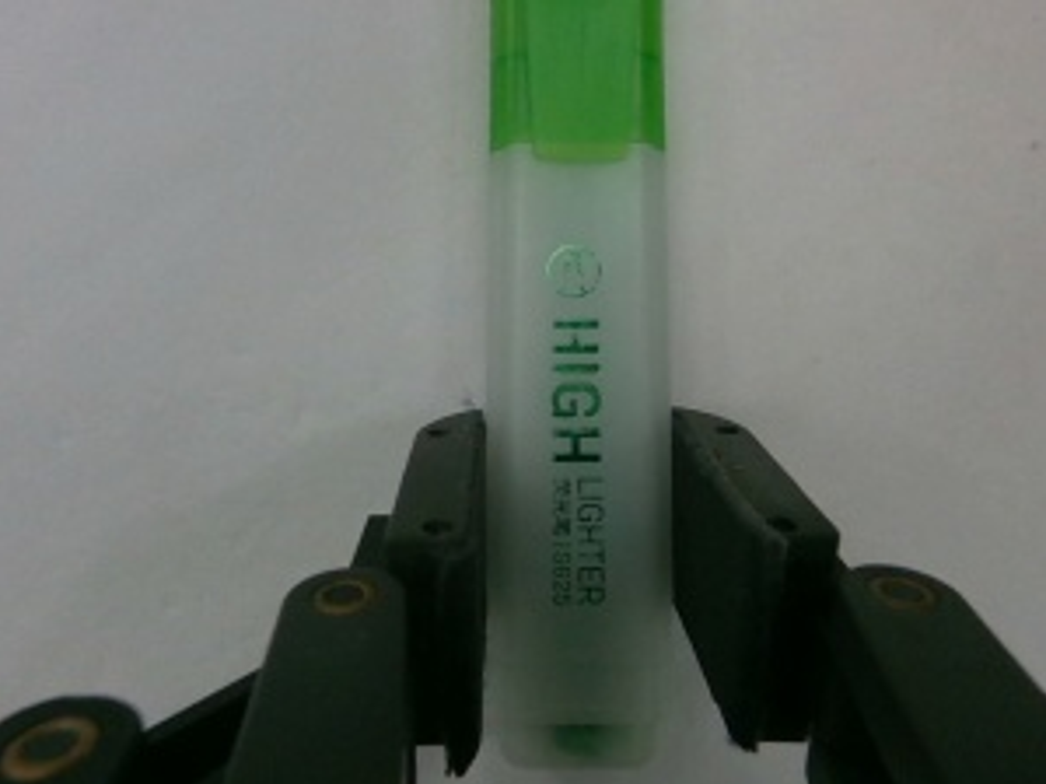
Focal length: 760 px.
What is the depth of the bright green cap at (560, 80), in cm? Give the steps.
Actual size ~ 1.9 cm
Edges: (495, 80), (659, 80)
Apparent size = 659 - 495 = 164 px
Distance from the camera = focal length * actual size / apparent size = 760 * 1.9 / 164 = 8.8 cm
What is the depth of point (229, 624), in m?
0.112
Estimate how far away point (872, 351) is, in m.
0.113
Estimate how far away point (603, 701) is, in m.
0.088
